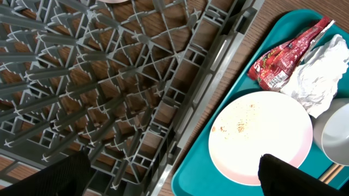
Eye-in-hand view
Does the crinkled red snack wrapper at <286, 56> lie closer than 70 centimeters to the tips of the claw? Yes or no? yes
